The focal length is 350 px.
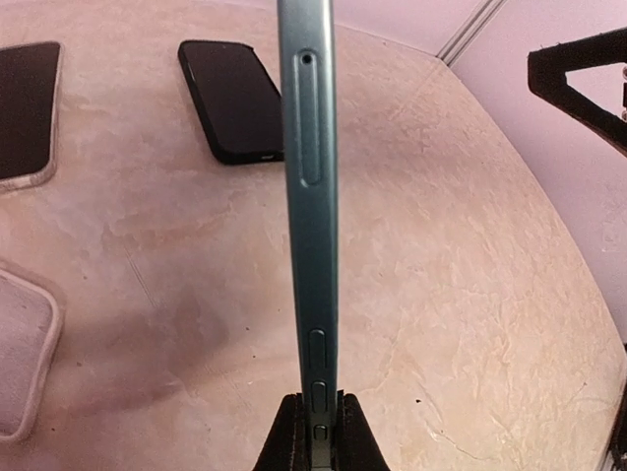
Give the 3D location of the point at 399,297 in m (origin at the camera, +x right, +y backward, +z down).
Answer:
(0.060, -0.238, 0.043)

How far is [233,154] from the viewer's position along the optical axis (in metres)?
0.226

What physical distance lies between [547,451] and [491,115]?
0.649 metres

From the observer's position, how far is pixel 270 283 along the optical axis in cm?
20.0

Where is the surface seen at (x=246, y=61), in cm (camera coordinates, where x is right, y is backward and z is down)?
(-6.1, -28.8, -15.9)

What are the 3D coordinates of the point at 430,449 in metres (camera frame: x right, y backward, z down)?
(0.074, -0.184, 0.136)

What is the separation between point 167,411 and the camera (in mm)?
138

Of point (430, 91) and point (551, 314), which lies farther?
point (430, 91)

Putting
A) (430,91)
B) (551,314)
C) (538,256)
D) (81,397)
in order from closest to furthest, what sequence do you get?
(81,397) → (551,314) → (538,256) → (430,91)

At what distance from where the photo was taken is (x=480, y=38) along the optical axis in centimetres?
62.8

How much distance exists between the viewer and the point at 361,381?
0.627ft

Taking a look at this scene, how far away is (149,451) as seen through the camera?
124 millimetres

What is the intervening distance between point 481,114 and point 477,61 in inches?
7.67

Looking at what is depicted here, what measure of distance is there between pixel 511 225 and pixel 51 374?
458 millimetres

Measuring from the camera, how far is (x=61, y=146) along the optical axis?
17.8cm

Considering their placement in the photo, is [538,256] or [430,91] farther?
[430,91]

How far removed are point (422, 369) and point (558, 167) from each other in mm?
567

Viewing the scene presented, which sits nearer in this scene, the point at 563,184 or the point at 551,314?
the point at 551,314

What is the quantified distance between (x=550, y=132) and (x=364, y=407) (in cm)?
64.3

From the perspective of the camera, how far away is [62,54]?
198mm

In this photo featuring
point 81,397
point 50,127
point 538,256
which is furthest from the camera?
point 538,256

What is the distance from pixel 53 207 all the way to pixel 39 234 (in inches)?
0.74

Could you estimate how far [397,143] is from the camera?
349 mm
